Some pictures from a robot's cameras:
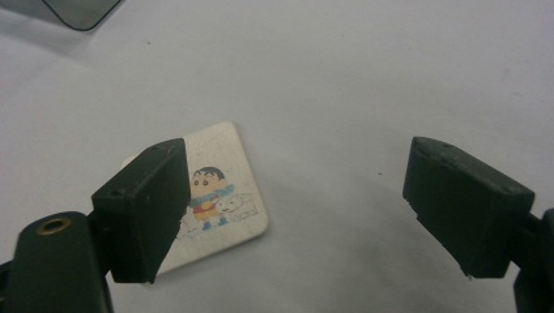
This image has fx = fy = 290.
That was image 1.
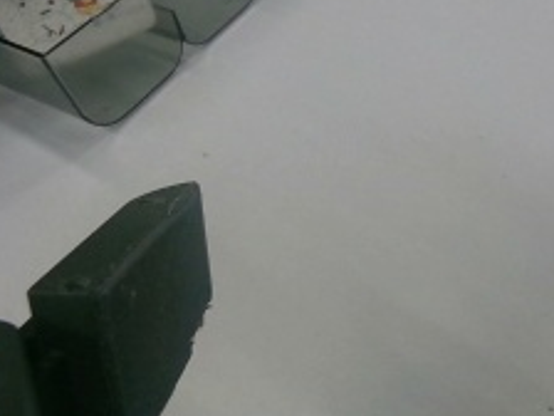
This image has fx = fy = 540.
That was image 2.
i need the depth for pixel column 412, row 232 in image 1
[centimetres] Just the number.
10.7
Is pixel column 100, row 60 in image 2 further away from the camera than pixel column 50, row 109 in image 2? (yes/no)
no
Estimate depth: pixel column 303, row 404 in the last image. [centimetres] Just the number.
15.4
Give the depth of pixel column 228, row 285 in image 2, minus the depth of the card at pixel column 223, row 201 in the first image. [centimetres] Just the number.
6.9
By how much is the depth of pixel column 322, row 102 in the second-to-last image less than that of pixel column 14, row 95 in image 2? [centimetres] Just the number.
13.5
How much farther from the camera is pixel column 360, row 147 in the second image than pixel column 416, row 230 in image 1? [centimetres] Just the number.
10.4
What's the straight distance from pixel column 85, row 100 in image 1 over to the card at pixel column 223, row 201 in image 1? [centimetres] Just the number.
11.0
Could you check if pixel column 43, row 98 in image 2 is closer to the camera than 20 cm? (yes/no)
no
